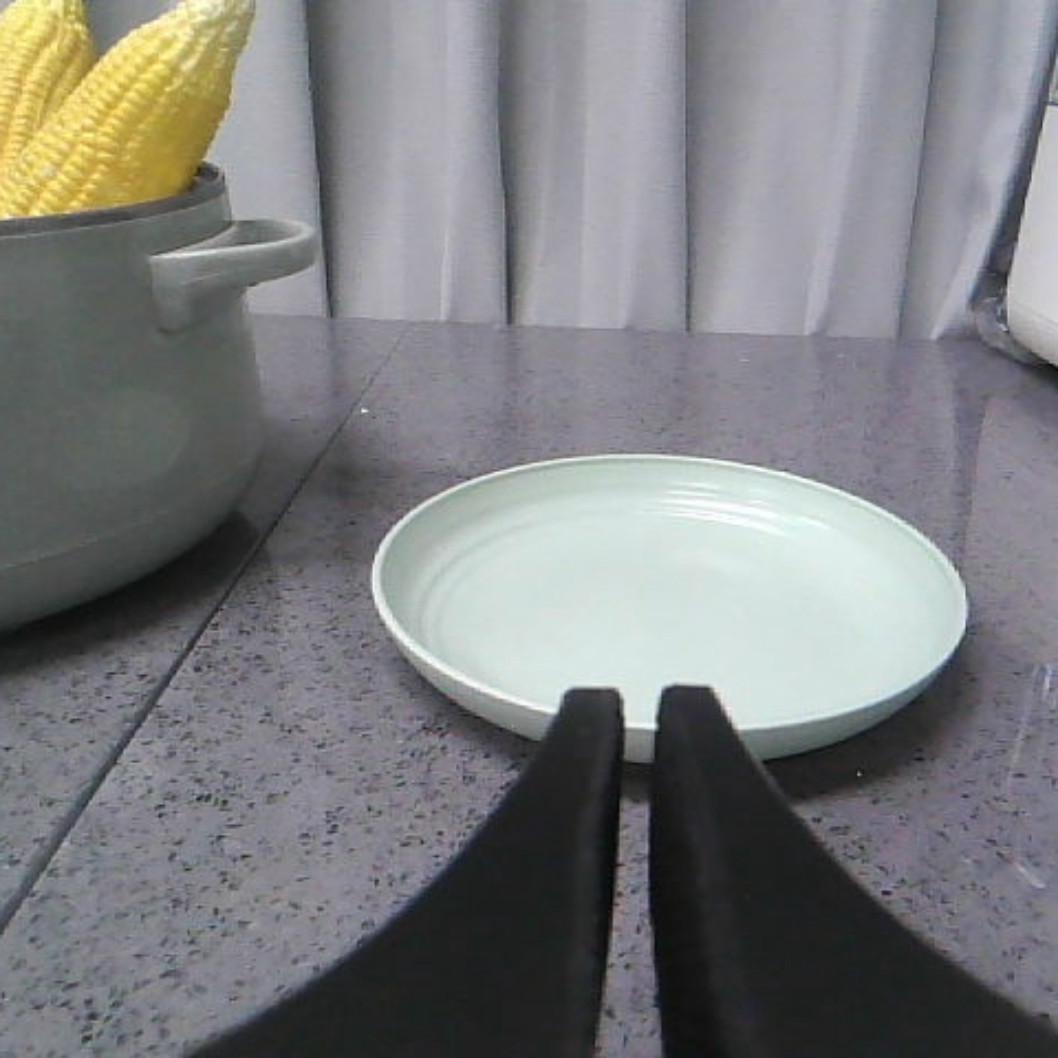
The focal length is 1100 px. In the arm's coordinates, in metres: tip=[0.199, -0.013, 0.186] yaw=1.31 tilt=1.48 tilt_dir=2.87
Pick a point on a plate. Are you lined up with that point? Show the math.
Plate: at (635, 574)
Going straight down, the gripper lands: below the image
Error right in the image ~ 0.009 m
Error up in the image ~ 0.261 m
Image right, in the arm's axes = (cos(yaw), sin(yaw)) = (cos(1.31), sin(1.31)) = (0.258, 0.966)
Image up, in the arm's axes = (-sin(yaw), cos(yaw)) = (-0.966, 0.258)
Move = error right * image right + error up * image up = 0.009 * (0.258, 0.966) + 0.261 * (-0.966, 0.258) = (-0.250, 0.076) m
Goal = tip + move = (0.199, -0.013) + (-0.250, 0.076) = (-0.051, 0.063) m
Distance to move = sqrt((-0.250)**2 + 0.076**2) = 0.261 m
Lined up (within 0.02 m)? 0.261 >= 0.02, so no
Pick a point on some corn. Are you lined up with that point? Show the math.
Corn: at (126, 142)
Going straight down, the gripper lands: below the image
Error right in the image ~ -0.165 m
Error up in the image ~ 0.282 m
Image right, in the arm's axes = (cos(yaw), sin(yaw)) = (cos(1.31), sin(1.31)) = (0.258, 0.966)
Image up, in the arm's axes = (-sin(yaw), cos(yaw)) = (-0.966, 0.258)
Move = error right * image right + error up * image up = -0.165 * (0.258, 0.966) + 0.282 * (-0.966, 0.258) = (-0.315, -0.087) m
Goal = tip + move = (0.199, -0.013) + (-0.315, -0.087) = (-0.116, -0.100) m
Distance to move = sqrt((-0.315)**2 + (-0.087)**2) = 0.327 m
Lined up (within 0.02 m)? 0.327 >= 0.02, so no
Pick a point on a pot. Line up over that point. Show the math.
Pot: at (98, 358)
Going straight down, the gripper lands: below the image
Error right in the image ~ -0.158 m
Error up in the image ~ 0.224 m
Image right, in the arm's axes = (cos(yaw), sin(yaw)) = (cos(1.31), sin(1.31)) = (0.258, 0.966)
Image up, in the arm's axes = (-sin(yaw), cos(yaw)) = (-0.966, 0.258)
Move = error right * image right + error up * image up = -0.158 * (0.258, 0.966) + 0.224 * (-0.966, 0.258) = (-0.257, -0.095) m
Goal = tip + move = (0.199, -0.013) + (-0.257, -0.095) = (-0.058, -0.108) m
Distance to move = sqrt((-0.257)**2 + (-0.095)**2) = 0.274 m
Lined up before moving (within 0.02 m)? 0.274 >= 0.02, so no
